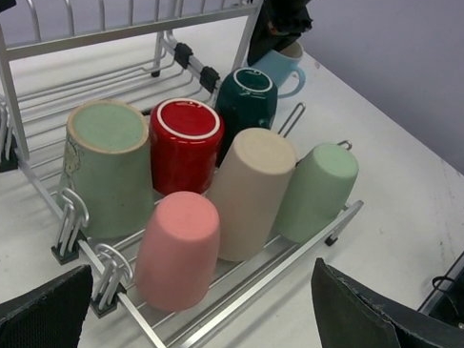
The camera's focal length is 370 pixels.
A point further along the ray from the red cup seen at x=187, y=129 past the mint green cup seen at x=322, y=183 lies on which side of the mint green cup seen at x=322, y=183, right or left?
Right

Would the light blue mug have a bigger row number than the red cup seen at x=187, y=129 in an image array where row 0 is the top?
No

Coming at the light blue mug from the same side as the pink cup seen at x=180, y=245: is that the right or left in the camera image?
Left

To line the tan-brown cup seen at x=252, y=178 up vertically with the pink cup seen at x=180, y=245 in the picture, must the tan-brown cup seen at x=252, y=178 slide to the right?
No

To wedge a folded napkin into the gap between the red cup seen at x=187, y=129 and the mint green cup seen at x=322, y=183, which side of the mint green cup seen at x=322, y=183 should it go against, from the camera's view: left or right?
Left

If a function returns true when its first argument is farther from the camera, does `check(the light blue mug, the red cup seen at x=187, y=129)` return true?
Yes

